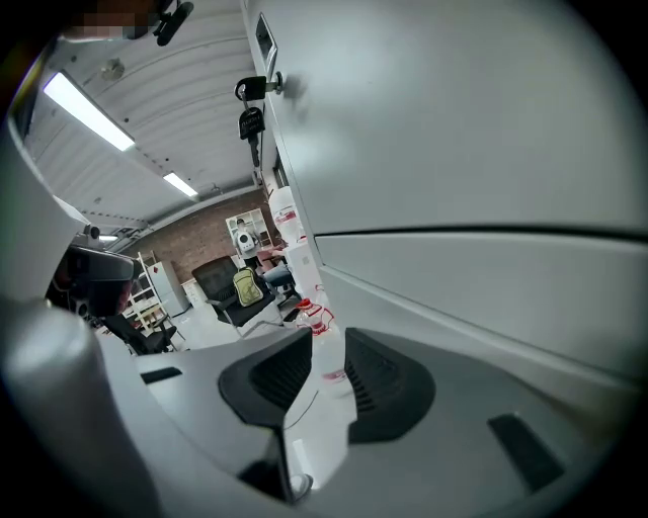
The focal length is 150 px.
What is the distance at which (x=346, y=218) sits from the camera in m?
0.088

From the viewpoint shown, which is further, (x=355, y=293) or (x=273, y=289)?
(x=273, y=289)

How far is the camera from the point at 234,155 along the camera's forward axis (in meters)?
2.703

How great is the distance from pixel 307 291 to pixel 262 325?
904 mm

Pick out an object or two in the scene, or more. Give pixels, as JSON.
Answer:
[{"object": "locker fronts", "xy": [487, 131]}]

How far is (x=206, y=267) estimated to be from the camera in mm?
1395

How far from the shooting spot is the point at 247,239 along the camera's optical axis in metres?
3.091

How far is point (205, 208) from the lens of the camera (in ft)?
11.584

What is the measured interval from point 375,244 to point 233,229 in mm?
4715

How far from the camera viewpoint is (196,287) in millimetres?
3378

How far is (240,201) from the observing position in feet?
12.882

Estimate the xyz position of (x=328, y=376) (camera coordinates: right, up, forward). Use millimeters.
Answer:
(8, -633, 687)

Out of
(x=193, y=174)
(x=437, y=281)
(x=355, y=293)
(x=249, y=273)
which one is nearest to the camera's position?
(x=437, y=281)

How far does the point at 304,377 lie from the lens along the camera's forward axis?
0.086 metres

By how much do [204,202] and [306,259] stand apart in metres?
4.178

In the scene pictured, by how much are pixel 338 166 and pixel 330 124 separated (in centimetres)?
2.2

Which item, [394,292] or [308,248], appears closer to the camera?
[394,292]

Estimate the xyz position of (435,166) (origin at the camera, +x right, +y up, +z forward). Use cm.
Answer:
(3.1, 2.6, 3.4)
